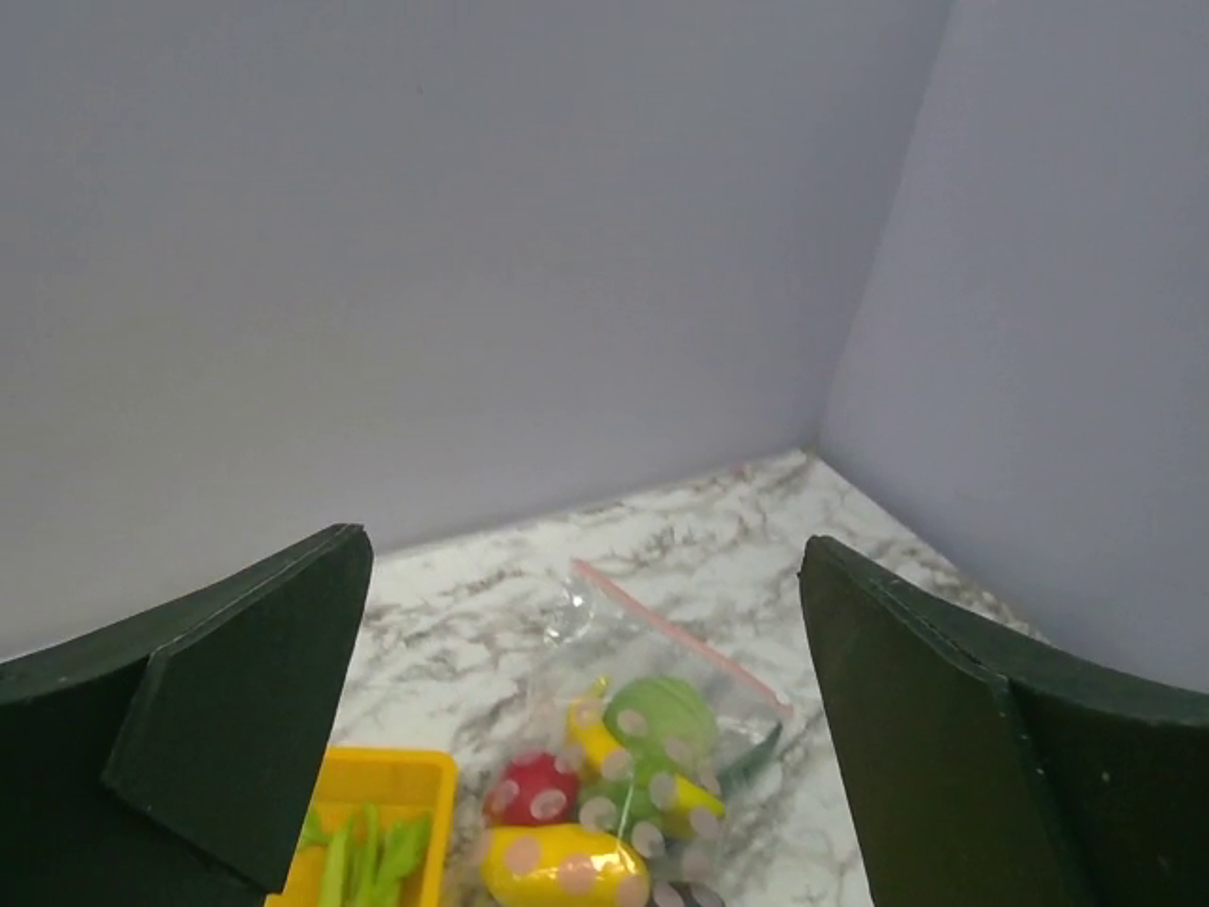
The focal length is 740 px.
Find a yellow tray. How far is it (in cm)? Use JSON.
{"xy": [408, 783], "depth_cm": 59.5}
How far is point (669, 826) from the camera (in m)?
0.53
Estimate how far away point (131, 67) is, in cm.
50.9
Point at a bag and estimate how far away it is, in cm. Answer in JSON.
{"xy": [614, 794], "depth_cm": 53.0}
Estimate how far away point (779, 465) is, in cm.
111.8
